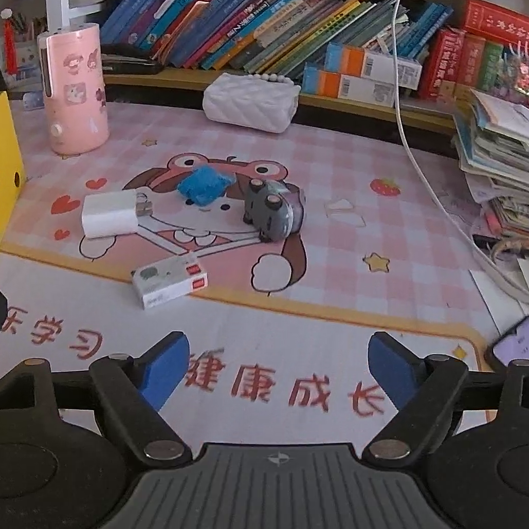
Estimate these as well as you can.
<question>If this image were projected onto a thin translucent screen, which side of the white charger block at [110, 214] would the grey toy car seem to be on, left or right, to someone standing beside the projector?
A. right
B. left</question>
<answer>A. right</answer>
<question>Suppose a toss meant for the grey toy car hit the white charger block at [110, 214] instead. Did it go wide to the left or right of the target, as seen by the camera?
A. right
B. left</question>
<answer>B. left</answer>
<question>Suppose the planner mirrors the frame horizontally. Which side, left or right, holds the small white carton at [169, 279]?
A. left
B. right</question>
<answer>B. right</answer>
